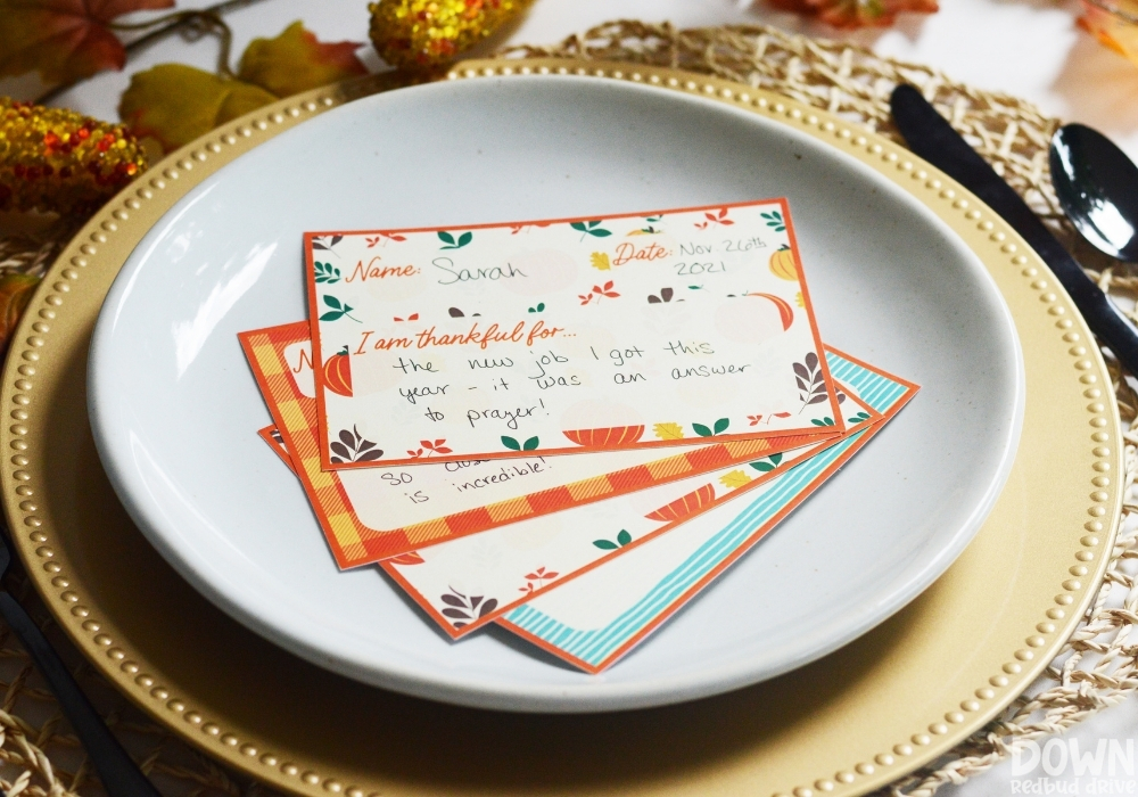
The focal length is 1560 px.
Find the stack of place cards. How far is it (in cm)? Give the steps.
Pixel: (563, 410)
Edge pixels: (263, 433), (914, 392)
Span in pixels = √((914 - 263)² + (433 - 392)²) = 652 px
True span ≈ 18.9 cm
Distance from the camera = focal length · true span / span in pixels = 1560 · 18.9 / 652 = 45.2 cm
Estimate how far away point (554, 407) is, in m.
0.453
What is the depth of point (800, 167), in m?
0.509
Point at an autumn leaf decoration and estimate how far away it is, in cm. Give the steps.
Pixel: (229, 92)
Edge pixels: (120, 109), (359, 44)
Span in pixels = √((359 - 120)² + (109 - 44)²) = 248 px
True span ≈ 9.0 cm
Distance from the camera = focal length · true span / span in pixels = 1560 · 9.0 / 248 = 56.6 cm
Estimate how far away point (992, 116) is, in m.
0.562
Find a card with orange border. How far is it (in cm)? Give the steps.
Pixel: (574, 548)
Edge pixels: (419, 602), (915, 393)
Span in pixels = √((915 - 419)² + (602 - 393)²) = 538 px
True span ≈ 14.4 cm
Distance from the camera = focal length · true span / span in pixels = 1560 · 14.4 / 538 = 41.8 cm
